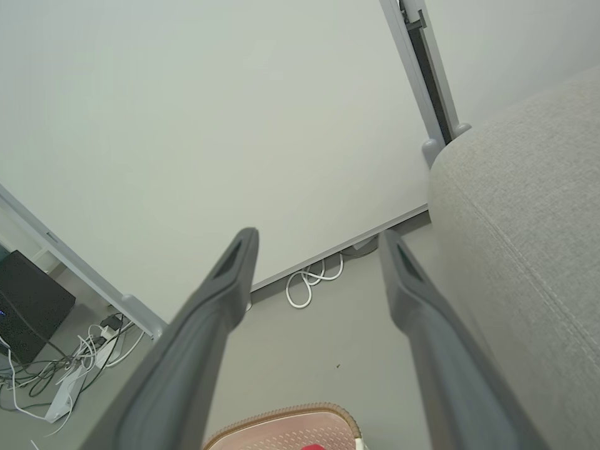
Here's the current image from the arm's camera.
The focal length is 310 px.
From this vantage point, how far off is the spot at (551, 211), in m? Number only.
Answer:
0.24
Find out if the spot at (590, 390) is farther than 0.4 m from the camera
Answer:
No
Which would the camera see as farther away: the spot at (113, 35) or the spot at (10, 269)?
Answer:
spot at (10, 269)
